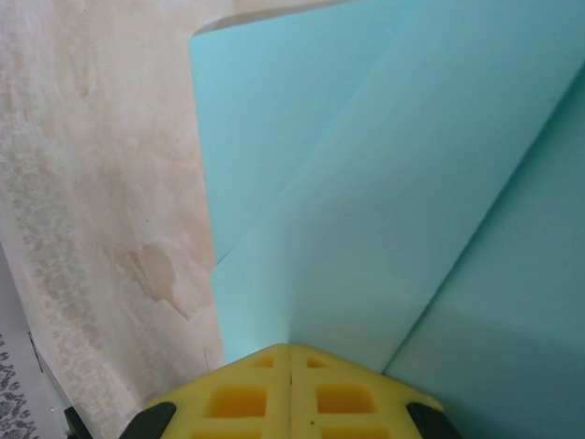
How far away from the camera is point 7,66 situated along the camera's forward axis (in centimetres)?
21.3

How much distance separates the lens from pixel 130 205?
140mm

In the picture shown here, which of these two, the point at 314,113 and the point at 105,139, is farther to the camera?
the point at 105,139

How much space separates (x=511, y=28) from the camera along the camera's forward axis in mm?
45

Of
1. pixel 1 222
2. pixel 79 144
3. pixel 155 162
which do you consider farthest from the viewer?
pixel 1 222

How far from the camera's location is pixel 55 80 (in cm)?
16.1

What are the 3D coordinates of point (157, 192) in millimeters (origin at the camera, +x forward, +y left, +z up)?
(121, 44, 9)

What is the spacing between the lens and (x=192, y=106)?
0.094 metres

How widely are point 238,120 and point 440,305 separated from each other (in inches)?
2.20

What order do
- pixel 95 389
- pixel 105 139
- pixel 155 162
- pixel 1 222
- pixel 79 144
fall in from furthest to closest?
pixel 1 222 → pixel 95 389 → pixel 79 144 → pixel 105 139 → pixel 155 162

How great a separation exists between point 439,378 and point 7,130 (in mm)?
321

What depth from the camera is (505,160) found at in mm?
49

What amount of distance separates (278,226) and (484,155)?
0.044 m

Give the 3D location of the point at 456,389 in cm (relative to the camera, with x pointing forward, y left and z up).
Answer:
(6.3, -2.8, -2.9)

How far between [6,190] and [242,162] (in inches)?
14.13

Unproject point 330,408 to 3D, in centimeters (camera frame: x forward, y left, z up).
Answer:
(7.1, -0.8, -3.7)

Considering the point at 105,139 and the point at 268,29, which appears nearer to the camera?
the point at 268,29

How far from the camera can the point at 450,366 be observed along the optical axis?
6.2 cm

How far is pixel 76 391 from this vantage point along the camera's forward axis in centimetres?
38.0

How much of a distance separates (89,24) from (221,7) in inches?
2.86

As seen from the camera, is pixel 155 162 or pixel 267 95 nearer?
pixel 267 95

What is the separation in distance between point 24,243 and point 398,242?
1.304ft

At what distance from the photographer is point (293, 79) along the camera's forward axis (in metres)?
0.069
